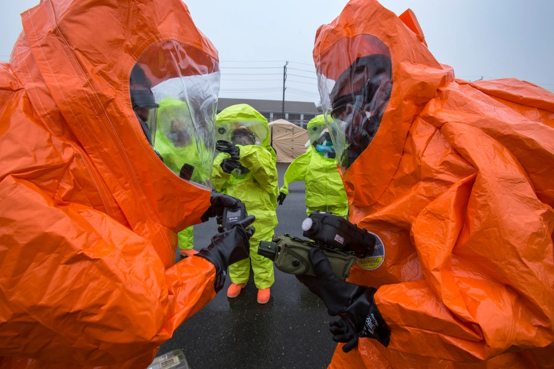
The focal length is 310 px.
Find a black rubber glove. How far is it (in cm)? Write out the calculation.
Position in the image: (345, 298)
Edge pixels: (308, 255), (389, 339)
Size in the image = √((389 − 308)² + (339 − 255)²) = 117 px
Actual size ≈ 27.6 cm
Depth = focal length × actual size ÷ size in the image = 310 × 27.6 ÷ 117 = 73.1 cm
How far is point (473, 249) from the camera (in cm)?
56.6
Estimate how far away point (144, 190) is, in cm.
68.3
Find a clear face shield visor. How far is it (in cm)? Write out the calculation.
Position in the image: (178, 107)
Edge pixels: (164, 41), (193, 181)
Size in the image = √((193 − 164)² + (181 − 41)²) = 143 px
Actual size ≈ 39.3 cm
Depth = focal length × actual size ÷ size in the image = 310 × 39.3 ÷ 143 = 85.2 cm
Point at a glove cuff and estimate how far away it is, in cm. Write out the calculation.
Position in the image: (367, 316)
Edge pixels: (353, 291), (385, 346)
Size in the image = √((385 − 353)² + (346 − 291)²) = 64 px
Actual size ≈ 14.1 cm
Depth = focal length × actual size ÷ size in the image = 310 × 14.1 ÷ 64 = 68.3 cm
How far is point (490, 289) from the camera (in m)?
0.552
